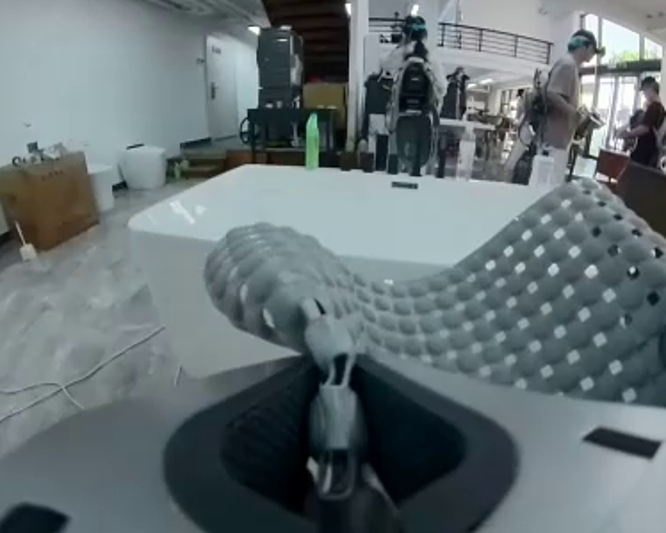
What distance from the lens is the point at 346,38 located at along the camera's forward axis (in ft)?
10.80

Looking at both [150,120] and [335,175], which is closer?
[335,175]

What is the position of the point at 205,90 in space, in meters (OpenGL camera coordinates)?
(-2.271, 3.014, -3.813)

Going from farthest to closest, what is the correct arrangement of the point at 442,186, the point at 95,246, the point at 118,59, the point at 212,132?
the point at 212,132 → the point at 118,59 → the point at 95,246 → the point at 442,186

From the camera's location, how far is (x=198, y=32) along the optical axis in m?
3.15

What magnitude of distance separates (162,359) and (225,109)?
202.56 inches

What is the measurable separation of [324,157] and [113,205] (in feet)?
7.92

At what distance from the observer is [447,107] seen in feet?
9.85

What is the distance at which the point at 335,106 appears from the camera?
2910 mm

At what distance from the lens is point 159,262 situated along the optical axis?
60.9 cm

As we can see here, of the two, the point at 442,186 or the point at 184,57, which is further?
the point at 184,57

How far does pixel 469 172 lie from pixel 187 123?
4396 mm

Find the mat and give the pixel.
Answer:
(535, 295)

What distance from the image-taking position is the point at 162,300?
2.264 feet

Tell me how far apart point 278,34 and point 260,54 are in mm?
353

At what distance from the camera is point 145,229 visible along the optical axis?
57.3 centimetres

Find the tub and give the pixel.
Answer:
[303, 207]

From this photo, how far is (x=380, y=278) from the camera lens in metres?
0.50

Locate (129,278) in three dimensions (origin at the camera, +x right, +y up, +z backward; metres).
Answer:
(-1.132, -0.101, -1.306)
